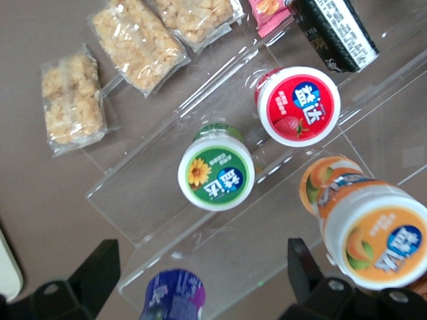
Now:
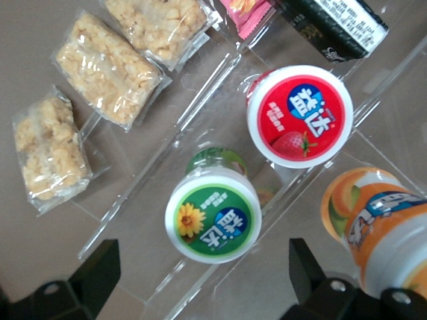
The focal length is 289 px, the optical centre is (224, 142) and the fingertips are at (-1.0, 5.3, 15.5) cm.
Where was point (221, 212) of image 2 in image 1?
[224, 170]
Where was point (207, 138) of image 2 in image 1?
[216, 115]
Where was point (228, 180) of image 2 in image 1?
[233, 146]
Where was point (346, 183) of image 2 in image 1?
[323, 165]
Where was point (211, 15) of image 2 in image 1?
[238, 11]
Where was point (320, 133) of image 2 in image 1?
[312, 122]
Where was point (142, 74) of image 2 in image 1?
[169, 50]
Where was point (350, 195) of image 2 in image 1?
[325, 173]
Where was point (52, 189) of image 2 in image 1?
[71, 135]
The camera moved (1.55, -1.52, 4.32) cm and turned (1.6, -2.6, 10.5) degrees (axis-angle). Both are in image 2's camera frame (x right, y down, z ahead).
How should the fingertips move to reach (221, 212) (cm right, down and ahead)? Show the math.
Same point in image 1: (224, 170)
Lens distortion: small
Corrected for the turn = (224, 170) rotated by (-1.6, 2.6, -10.5) degrees = (243, 176)
Shift in y = 176 - 212 = -36 px
Pixels from centre = 176 - 142 = 34 px
Depth = (focal length * move down - pixels from centre * move ahead) / shift = (289 * (-1.52) - 34 * 4.32) / (-36) = (-439.28 - 146.88) / (-36) = -586.16 / (-36) = 16.3 cm
Right of the camera = (x - centre x) * depth / focal length = (221 - 224) * 16.3 / 289 = -0.2 cm
Down from the camera = (y - centre y) * depth / focal length = (212 - 142) * 16.3 / 289 = 3.9 cm
Offset = (right, down, depth) - fingertips = (-0.2, 3.9, 16.3) - (-1.0, 5.3, 15.5) = (0.8, -1.4, 0.8) cm
If I closed now, would that point be between the fingertips? maybe
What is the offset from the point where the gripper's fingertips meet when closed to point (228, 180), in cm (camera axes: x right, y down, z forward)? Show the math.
Same point in image 1: (233, 146)
Lens distortion: small
Corrected for the turn = (233, 146) rotated by (-1.6, 2.6, -10.5) degrees = (247, 151)
Shift in y = 151 - 180 = -29 px
Pixels from centre = 151 - 142 = 9 px
Depth = (focal length * move down - pixels from centre * move ahead) / shift = (289 * (-1.52) - 9 * 4.32) / (-29) = (-439.28 - 38.88) / (-29) = -478.16 / (-29) = 16.5 cm
Right of the camera = (x - centre x) * depth / focal length = (228 - 224) * 16.5 / 289 = 0.2 cm
Down from the camera = (y - centre y) * depth / focal length = (180 - 142) * 16.5 / 289 = 2.2 cm
Offset = (right, down, depth) - fingertips = (0.2, 2.2, 16.5) - (-1.0, 5.3, 15.5) = (1.2, -3.1, 1.0) cm
If I closed now, would that point be between the fingertips? no
